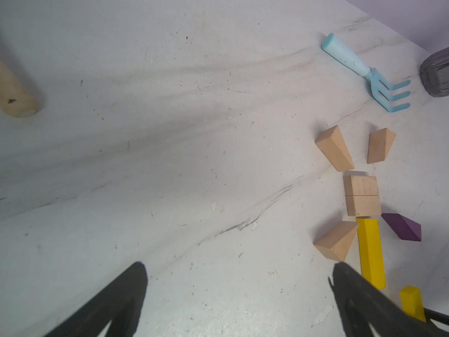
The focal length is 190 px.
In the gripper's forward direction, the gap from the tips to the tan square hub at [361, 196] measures 18.0 cm.
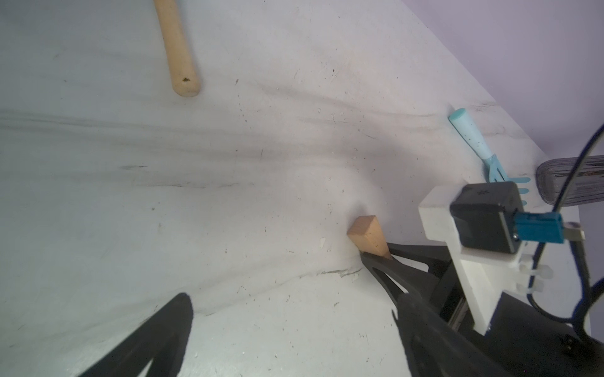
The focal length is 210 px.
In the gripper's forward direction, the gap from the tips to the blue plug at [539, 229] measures 3.3 cm.
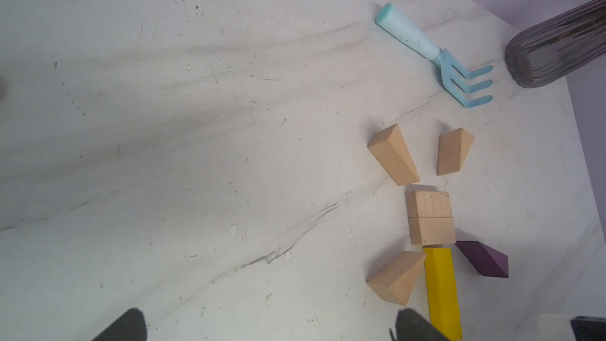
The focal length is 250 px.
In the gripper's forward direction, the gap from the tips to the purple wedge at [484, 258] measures 17.7 cm.
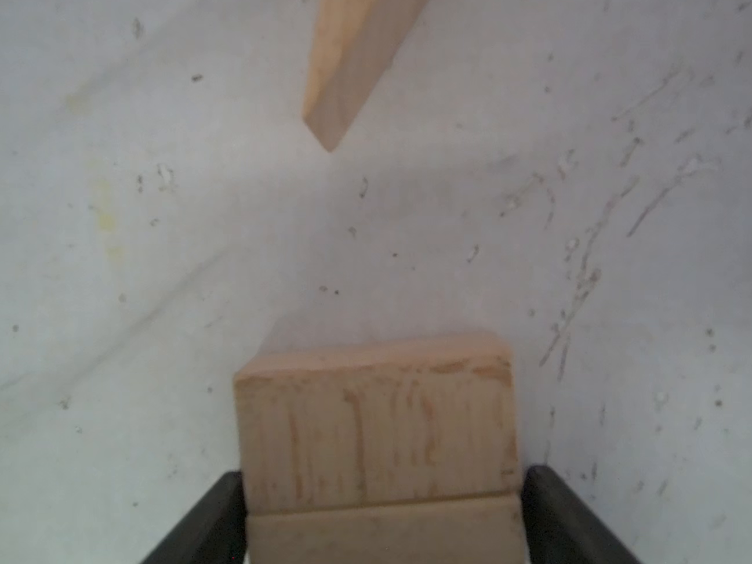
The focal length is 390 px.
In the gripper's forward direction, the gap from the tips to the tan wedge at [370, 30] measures 2.9 cm.
